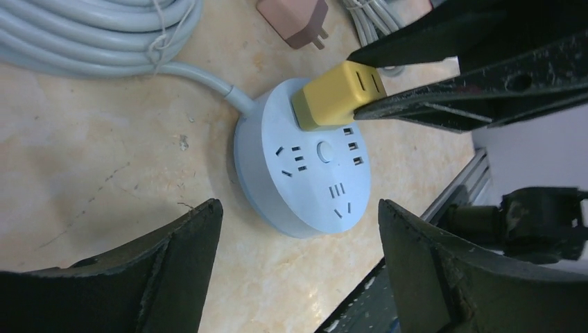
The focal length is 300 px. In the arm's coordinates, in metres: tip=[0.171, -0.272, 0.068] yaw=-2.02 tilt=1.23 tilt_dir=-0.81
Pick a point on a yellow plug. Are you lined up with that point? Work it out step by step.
Yellow plug: pixel (348, 87)
Going straight down, the gripper lands at: (257, 208)
Offset right in the image ≈ 0.018 m
Offset up in the image ≈ 0.063 m
Image right, in the arm's axes = (cos(yaw), sin(yaw)) = (cos(-2.02), sin(-2.02)) = (-0.434, -0.901)
Image up, in the arm's axes = (-sin(yaw), cos(yaw)) = (0.901, -0.434)
Move = offset right × image right + offset up × image up = 0.018 × (-0.434, -0.901) + 0.063 × (0.901, -0.434) = (0.049, -0.044) m
New position = tip + move = (0.171, -0.272) + (0.049, -0.044) = (0.220, -0.316) m
Length of the move = √(0.049² + (-0.044)²) = 0.066 m
Lined up (within 0.02 m)? 0.066 ≥ 0.02, so no
